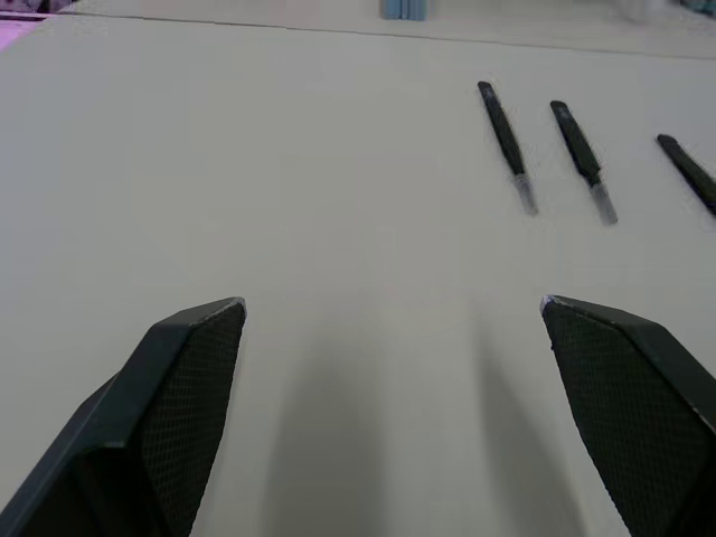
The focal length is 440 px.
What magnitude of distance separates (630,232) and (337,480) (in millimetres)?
135

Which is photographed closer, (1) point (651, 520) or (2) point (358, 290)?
(1) point (651, 520)

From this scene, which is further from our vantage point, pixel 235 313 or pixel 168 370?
pixel 235 313

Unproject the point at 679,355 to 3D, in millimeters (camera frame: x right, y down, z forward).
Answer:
(50, 14, 67)

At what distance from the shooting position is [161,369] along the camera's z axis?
0.064 meters

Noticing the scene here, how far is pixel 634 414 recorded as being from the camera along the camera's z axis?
0.229ft

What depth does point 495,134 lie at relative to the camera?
203 mm

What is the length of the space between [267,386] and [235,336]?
2.4cm

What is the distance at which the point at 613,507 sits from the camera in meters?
0.094

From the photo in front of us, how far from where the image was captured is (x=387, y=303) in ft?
0.439

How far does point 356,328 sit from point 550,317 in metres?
0.053

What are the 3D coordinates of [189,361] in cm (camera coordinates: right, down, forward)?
(-2.7, 1.5, 7.0)

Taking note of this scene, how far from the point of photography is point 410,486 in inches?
3.87

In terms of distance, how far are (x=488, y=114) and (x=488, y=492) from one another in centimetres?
17.5

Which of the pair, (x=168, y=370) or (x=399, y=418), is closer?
(x=168, y=370)

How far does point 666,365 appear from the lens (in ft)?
0.214

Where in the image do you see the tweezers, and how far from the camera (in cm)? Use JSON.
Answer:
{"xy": [503, 140], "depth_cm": 19.7}

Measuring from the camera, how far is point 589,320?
0.082 meters
